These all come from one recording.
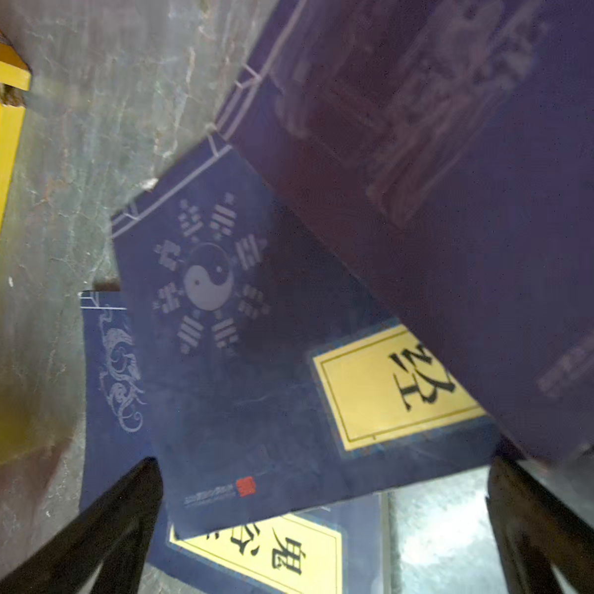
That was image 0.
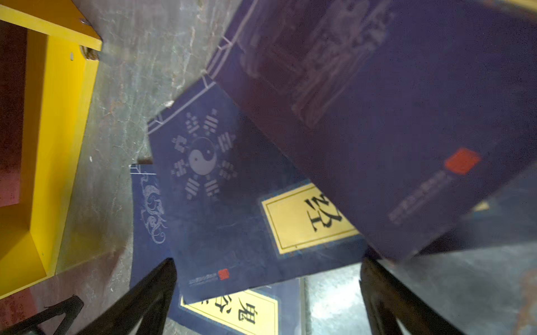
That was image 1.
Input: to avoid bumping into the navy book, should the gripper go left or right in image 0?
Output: left
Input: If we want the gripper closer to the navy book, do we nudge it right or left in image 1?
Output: right
